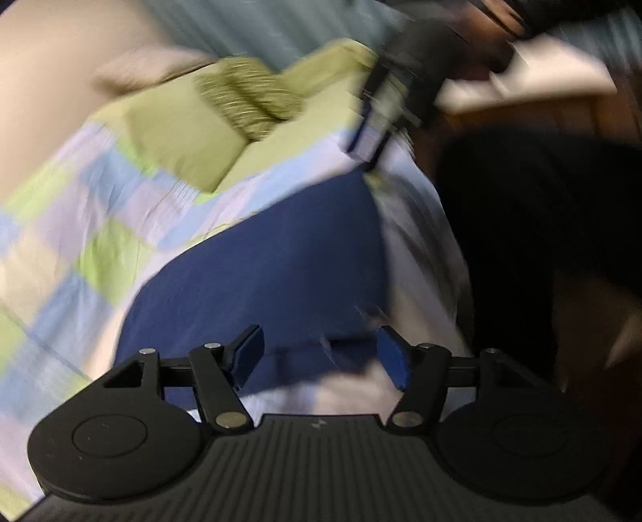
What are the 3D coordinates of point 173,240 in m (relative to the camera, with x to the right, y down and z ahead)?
(-0.341, -0.045, 0.644)

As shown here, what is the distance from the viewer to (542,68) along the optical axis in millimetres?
406

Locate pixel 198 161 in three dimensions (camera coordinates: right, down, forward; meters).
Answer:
(-0.379, -0.303, 0.852)

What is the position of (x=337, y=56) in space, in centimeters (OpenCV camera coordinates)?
(6.6, -89.3, 113.0)

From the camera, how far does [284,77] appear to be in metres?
1.169

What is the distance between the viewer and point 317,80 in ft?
3.877

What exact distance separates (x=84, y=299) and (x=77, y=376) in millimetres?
158

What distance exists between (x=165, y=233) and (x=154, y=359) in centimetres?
67.7

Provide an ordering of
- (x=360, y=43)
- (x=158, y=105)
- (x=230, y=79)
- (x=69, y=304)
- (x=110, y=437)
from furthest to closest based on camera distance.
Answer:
(x=360, y=43), (x=230, y=79), (x=158, y=105), (x=69, y=304), (x=110, y=437)

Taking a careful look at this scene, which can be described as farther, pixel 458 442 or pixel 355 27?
pixel 355 27

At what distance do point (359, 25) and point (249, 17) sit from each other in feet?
1.765

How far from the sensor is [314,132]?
30.65 inches

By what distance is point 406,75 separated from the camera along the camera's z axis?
0.624 feet

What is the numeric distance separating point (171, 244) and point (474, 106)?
2.316ft

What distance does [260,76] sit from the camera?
3.051ft

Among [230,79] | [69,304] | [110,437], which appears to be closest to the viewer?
[110,437]

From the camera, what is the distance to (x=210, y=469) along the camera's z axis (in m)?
0.044

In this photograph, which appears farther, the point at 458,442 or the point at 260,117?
the point at 260,117

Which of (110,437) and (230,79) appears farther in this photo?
(230,79)

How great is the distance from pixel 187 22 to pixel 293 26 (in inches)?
21.69

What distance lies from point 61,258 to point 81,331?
153 mm

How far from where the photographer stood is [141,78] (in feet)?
2.745

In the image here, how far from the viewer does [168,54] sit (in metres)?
0.915
